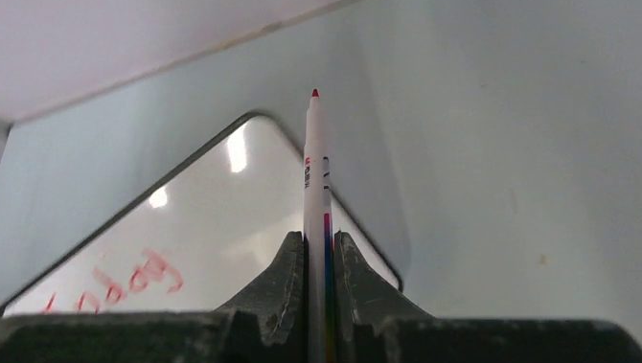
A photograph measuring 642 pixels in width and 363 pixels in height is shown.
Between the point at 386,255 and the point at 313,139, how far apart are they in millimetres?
266

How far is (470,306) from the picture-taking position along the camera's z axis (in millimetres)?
357

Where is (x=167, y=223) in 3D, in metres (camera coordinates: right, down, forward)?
(-0.124, 0.034, 0.331)

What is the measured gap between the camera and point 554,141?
383 mm

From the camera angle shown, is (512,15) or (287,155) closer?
(287,155)

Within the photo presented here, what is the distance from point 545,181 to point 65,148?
728 millimetres

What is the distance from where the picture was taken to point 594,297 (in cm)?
32.4

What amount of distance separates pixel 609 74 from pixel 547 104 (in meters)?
0.06

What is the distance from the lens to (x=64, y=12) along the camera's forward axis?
0.59 m

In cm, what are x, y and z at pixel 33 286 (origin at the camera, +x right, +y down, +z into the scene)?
(-24.3, 8.9, 34.3)

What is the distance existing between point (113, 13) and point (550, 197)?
607mm

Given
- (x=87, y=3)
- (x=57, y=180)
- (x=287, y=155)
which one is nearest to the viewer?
(x=287, y=155)

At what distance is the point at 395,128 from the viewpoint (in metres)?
0.46

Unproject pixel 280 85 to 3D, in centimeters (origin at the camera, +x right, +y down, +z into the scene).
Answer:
(-5.4, -12.7, 55.4)

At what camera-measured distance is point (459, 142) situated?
1.379 feet

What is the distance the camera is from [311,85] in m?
0.53

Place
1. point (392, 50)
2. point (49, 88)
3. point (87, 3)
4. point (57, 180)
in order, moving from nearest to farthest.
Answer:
point (392, 50)
point (87, 3)
point (57, 180)
point (49, 88)

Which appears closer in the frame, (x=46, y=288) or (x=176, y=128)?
(x=46, y=288)

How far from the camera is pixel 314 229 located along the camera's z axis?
133mm

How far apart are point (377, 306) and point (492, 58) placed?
0.43 meters

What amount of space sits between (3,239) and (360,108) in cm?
63.6

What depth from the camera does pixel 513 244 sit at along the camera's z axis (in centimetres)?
36.2

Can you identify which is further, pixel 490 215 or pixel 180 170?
pixel 490 215
